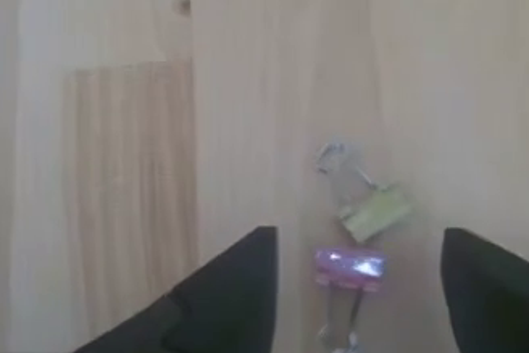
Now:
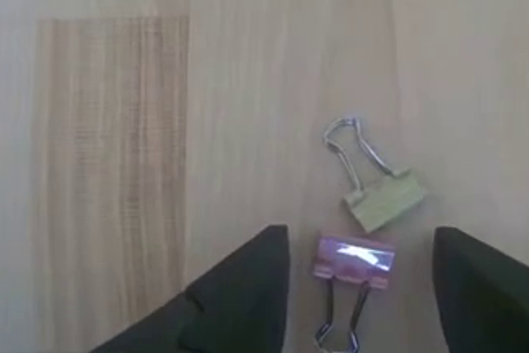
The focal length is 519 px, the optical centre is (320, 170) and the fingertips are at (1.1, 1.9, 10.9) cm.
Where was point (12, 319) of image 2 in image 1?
[54, 325]
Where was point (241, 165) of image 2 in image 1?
[243, 188]
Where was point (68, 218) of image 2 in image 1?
[100, 239]
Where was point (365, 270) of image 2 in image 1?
[359, 276]
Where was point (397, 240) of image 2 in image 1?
[387, 248]
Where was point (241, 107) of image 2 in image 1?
[239, 138]
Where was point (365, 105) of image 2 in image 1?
[349, 127]
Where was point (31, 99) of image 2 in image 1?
[65, 140]
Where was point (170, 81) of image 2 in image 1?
[179, 117]
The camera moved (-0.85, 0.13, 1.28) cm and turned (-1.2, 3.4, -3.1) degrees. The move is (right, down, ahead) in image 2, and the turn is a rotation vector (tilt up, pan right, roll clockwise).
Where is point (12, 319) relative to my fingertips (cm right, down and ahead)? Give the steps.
In image 1: (54, 325)
Lens distortion: small, but the parallax is too slight for a reliable depth
Depth ≈ 9.8 cm
Right of the camera = (x − centre x) × depth / focal length = (12 − 320) × 9.8 / 519 = -5.8 cm
Down from the camera = (y − centre y) × depth / focal length = (319 − 170) × 9.8 / 519 = 2.8 cm
Offset = (right, down, depth) − fingertips = (-5.8, 2.8, 9.8) − (1.1, 1.9, 10.9) = (-6.9, 0.9, -1.1) cm
Would closing now pinch that exact spot? no
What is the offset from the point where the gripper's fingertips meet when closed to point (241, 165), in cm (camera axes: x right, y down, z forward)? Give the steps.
In image 1: (243, 188)
Lens distortion: small
With the camera's turn undone = (243, 188) rotated by (1.2, -3.4, 3.1) degrees = (211, 172)
Parallax in x = 211 − 241 = -30 px
Pixels from centre = 211 − 320 = -109 px
Depth = (focal length × move right − pixels from centre × move ahead) / parallax = (519 × (-0.85) − (-109) × 1.28) / (-30) = (-441.15 − (-139.52)) / (-30) = -301.63 / (-30) = 10.1 cm
Right of the camera = (x − centre x) × depth / focal length = (241 − 320) × 10.1 / 519 = -1.5 cm
Down from the camera = (y − centre y) × depth / focal length = (165 − 170) × 10.1 / 519 = -0.1 cm
Offset = (right, down, depth) − fingertips = (-1.5, -0.1, 10.1) − (1.1, 1.9, 10.9) = (-2.6, -2.0, -0.8) cm
Would closing now pinch that exact spot? no
